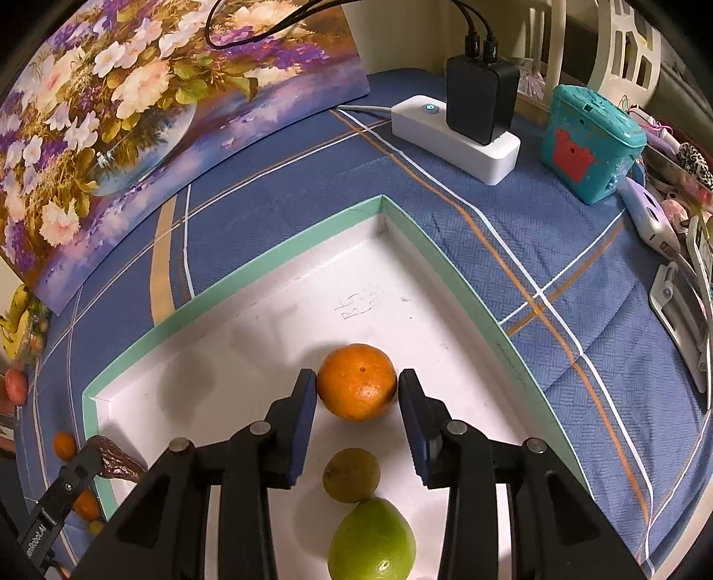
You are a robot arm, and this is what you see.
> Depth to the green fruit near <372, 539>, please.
about 7.8 centimetres
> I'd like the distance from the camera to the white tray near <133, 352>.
about 14.7 centimetres
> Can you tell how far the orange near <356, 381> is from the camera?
about 11.2 centimetres
